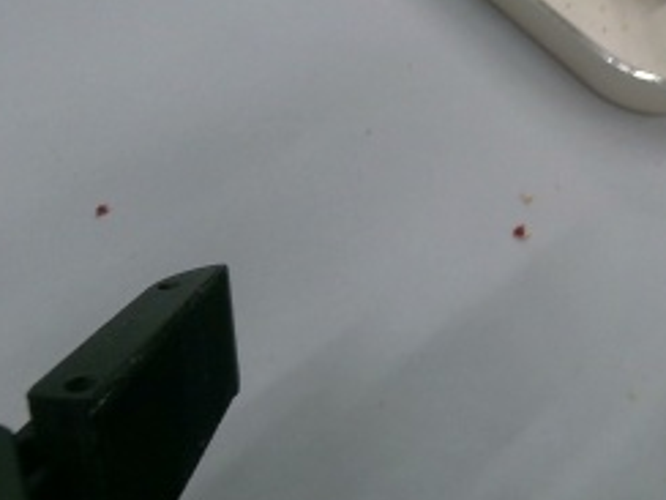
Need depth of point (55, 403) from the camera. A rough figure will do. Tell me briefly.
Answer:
From where the picture was taken, point (55, 403) is about 7 cm away.
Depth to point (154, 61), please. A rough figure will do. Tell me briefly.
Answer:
In camera coordinates, point (154, 61) has a depth of 17 cm.
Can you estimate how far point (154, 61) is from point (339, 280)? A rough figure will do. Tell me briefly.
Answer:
The distance of point (339, 280) from point (154, 61) is about 9 cm.
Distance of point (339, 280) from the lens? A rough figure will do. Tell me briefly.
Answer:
The depth of point (339, 280) is 14 cm.
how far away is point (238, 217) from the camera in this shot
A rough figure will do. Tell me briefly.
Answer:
From the viewpoint of this photo, point (238, 217) is 15 cm away.
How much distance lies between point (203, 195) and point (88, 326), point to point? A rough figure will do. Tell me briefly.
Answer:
The Euclidean distance from point (203, 195) to point (88, 326) measures 4 cm.
